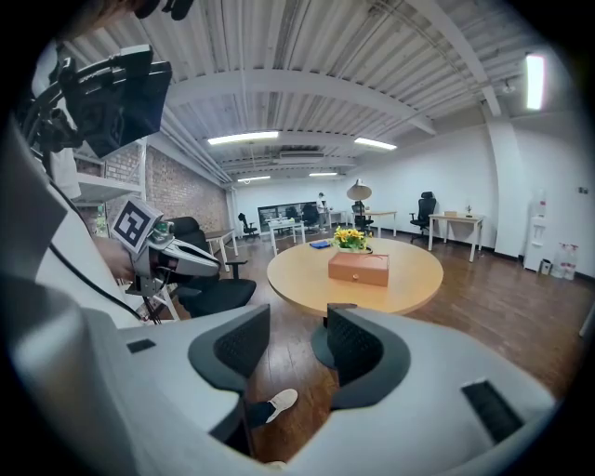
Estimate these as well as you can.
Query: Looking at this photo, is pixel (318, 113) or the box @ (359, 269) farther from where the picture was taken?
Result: pixel (318, 113)
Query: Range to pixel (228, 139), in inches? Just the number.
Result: 80.4
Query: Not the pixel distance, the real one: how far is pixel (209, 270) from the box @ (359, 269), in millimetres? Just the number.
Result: 476
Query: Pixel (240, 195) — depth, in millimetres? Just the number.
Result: 5307
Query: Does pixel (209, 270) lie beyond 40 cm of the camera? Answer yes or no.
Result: No.
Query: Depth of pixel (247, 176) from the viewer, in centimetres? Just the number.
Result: 508.4
